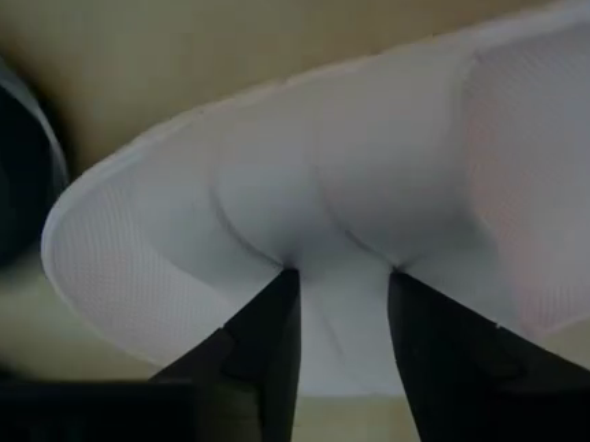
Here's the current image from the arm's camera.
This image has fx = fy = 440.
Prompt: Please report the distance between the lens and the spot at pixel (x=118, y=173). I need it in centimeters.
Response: I'd estimate 13.6 centimeters.

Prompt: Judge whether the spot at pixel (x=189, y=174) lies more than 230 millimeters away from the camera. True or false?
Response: False

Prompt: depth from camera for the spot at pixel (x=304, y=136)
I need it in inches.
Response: The spot at pixel (x=304, y=136) sits about 5.0 inches away.

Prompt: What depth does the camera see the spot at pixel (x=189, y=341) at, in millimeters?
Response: That's 166 millimeters.

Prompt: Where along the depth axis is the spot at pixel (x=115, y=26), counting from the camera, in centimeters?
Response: The spot at pixel (x=115, y=26) sits about 12.2 centimeters away.

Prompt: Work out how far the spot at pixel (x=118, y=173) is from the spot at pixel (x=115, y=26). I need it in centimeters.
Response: Roughly 4.2 centimeters.

